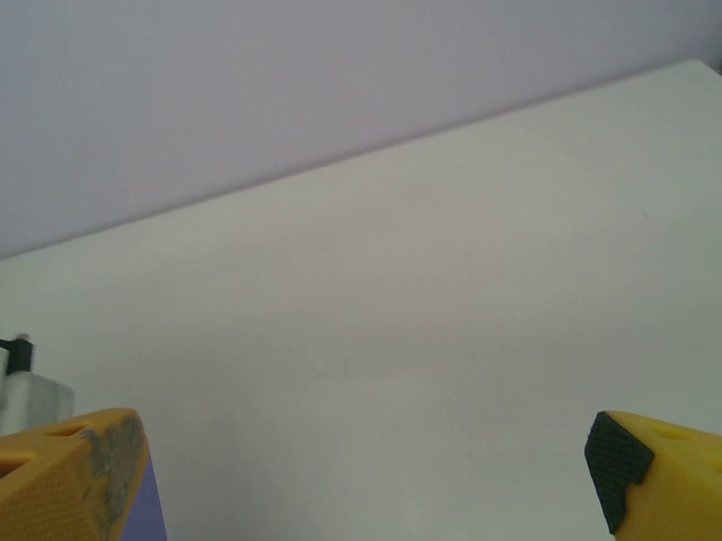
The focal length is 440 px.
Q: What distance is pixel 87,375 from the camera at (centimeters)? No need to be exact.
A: About 49 cm.
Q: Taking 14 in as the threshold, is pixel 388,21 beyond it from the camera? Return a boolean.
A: True
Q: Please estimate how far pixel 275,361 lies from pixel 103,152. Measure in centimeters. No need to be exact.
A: About 41 cm.
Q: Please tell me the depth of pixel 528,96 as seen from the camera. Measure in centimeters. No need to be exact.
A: About 57 cm.
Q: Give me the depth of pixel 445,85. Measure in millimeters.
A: About 551 mm.
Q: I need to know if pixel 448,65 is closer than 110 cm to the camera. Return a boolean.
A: True
